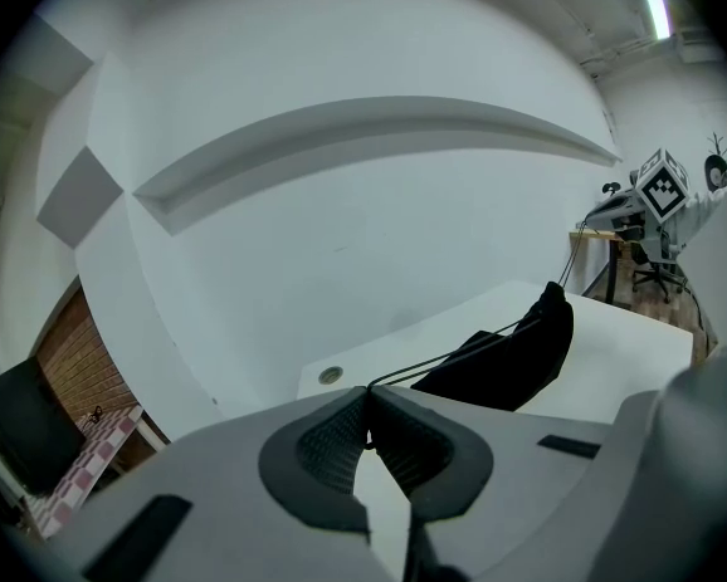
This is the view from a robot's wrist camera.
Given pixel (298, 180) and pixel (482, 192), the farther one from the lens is pixel (482, 192).
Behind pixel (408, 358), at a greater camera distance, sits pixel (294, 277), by 21.4 centimetres.
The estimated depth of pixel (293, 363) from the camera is 70.0 centimetres.
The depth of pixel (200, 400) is 46.2 centimetres.
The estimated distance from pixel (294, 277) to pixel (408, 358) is 46.1 centimetres.
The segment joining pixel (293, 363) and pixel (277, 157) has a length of 77.1 centimetres.
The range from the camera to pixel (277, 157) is 55.2 centimetres.
